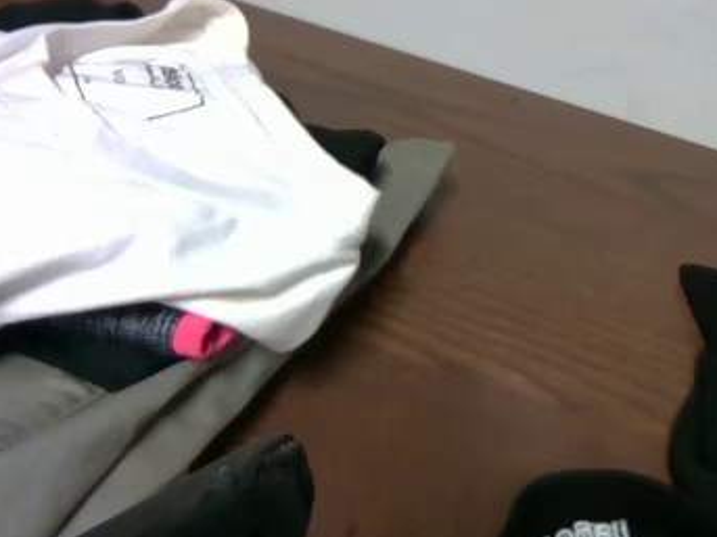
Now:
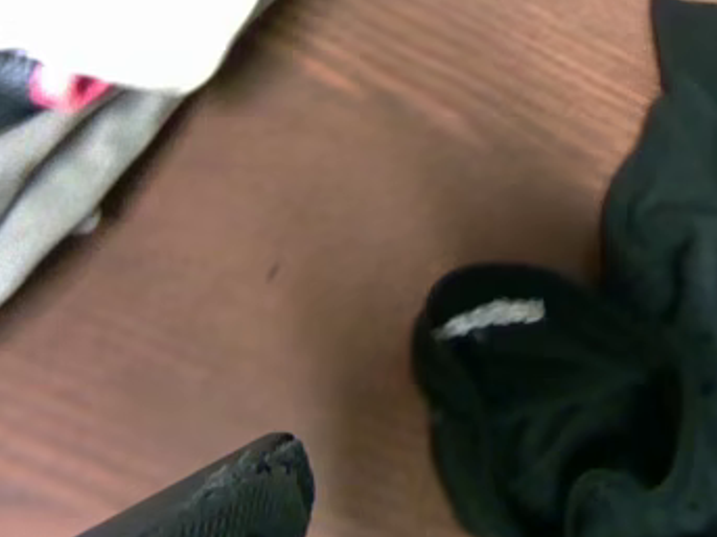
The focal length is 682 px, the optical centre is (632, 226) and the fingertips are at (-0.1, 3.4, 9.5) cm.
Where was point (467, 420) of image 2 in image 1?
out of view
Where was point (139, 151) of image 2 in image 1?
[236, 413]
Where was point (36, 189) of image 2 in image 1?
[146, 441]
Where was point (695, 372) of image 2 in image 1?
out of view
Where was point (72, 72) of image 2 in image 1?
[210, 321]
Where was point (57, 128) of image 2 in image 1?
[178, 382]
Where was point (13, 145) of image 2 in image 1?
[137, 397]
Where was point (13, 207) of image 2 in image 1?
[121, 460]
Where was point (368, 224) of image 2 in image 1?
[443, 480]
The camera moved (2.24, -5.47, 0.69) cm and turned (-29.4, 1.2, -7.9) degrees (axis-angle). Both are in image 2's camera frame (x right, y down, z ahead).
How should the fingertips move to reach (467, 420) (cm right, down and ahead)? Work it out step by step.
In image 1: out of view, so can't triangulate
Depth ~ 25.4 cm
Right of the camera = (x - centre x) * depth / focal length = (467 - 632) * 25.4 / 682 = -6.1 cm
Down from the camera = (y - centre y) * depth / focal length = (420 - 226) * 25.4 / 682 = 7.2 cm
From the fingertips = (right, down, depth) - fingertips = (-6.1, 7.2, 25.4) - (-0.1, 3.4, 9.5) = (-6.0, 3.8, 15.9) cm
Between the fingers? no
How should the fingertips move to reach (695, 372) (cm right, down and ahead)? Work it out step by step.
In image 1: out of view, so can't triangulate
Depth ~ 29.1 cm
Right of the camera = (x - centre x) * depth / focal length = (695 - 632) * 29.1 / 682 = 2.7 cm
Down from the camera = (y - centre y) * depth / focal length = (372 - 226) * 29.1 / 682 = 6.2 cm
From the fingertips = (right, down, depth) - fingertips = (2.7, 6.2, 29.1) - (-0.1, 3.4, 9.5) = (2.8, 2.8, 19.6) cm
Between the fingers? no
